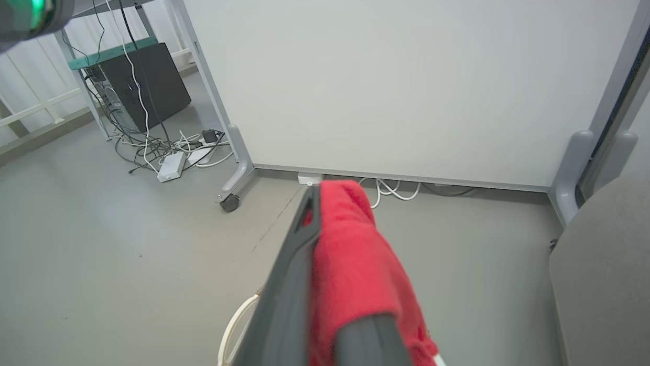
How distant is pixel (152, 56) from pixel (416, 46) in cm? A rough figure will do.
roughly 187cm

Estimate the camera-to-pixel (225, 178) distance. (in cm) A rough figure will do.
roughly 108cm

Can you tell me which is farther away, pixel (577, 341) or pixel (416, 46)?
pixel (416, 46)

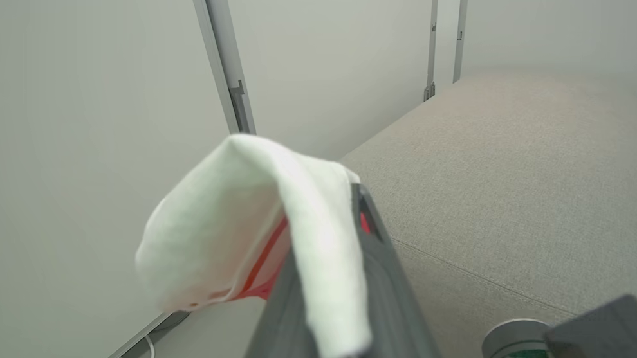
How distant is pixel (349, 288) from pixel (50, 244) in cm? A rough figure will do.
roughly 66cm

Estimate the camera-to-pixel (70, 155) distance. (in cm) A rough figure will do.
roughly 54cm

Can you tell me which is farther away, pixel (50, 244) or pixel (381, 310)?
pixel (50, 244)

